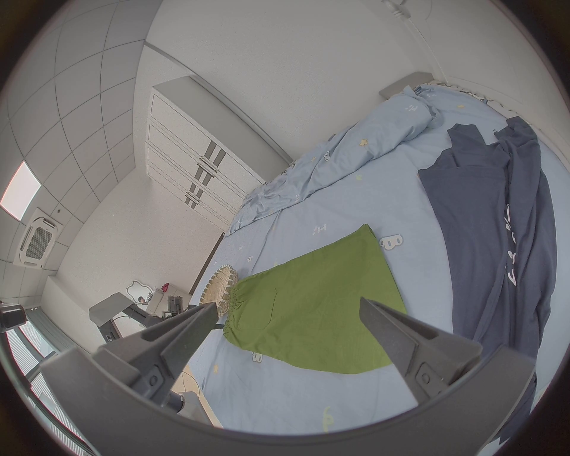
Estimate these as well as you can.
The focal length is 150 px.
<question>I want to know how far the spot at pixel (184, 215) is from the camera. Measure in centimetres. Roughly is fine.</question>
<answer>Roughly 268 cm</answer>
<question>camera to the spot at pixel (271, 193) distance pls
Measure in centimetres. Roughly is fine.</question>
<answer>Roughly 89 cm</answer>
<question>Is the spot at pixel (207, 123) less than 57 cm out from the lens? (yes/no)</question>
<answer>No</answer>
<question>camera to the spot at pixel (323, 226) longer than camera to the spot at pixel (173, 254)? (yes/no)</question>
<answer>No</answer>
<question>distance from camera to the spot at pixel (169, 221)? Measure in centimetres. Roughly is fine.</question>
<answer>Roughly 277 cm</answer>
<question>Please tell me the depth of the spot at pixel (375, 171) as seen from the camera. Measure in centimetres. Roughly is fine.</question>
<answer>Roughly 44 cm</answer>
